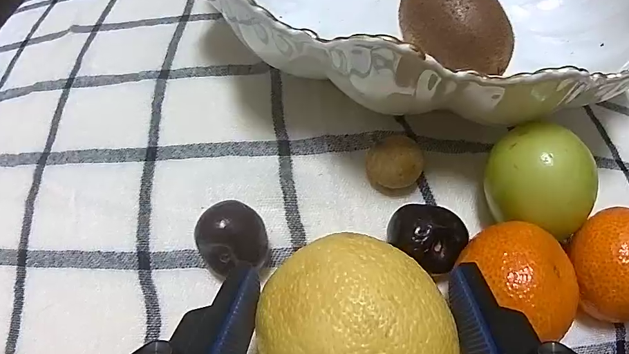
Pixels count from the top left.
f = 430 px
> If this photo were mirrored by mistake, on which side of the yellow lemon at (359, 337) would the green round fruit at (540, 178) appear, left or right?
Left.
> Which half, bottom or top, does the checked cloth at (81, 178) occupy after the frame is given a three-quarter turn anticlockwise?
Top.
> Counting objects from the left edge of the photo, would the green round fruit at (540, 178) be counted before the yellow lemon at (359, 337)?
No.
